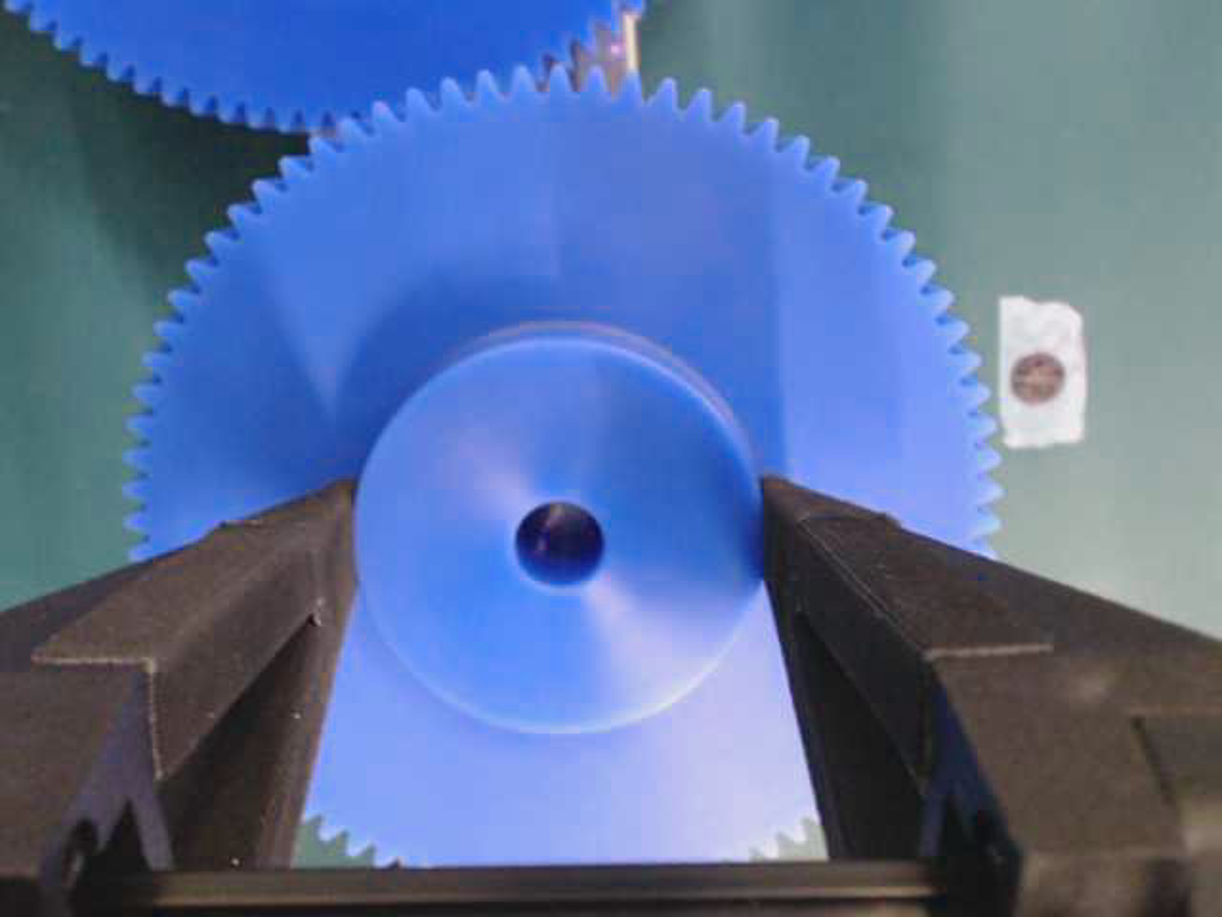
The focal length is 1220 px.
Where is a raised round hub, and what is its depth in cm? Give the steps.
Pixel: (560, 547)
Opposite edges: (558, 325), (558, 730)
Size in pixels = 730 - 325 = 405 px
Real size: about 5.0 cm
Depth = focal length * real size / size in pixels = 1220 * 5.0 / 405 = 15.1 cm
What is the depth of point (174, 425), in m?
0.157
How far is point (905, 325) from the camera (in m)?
0.153
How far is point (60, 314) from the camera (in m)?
0.265
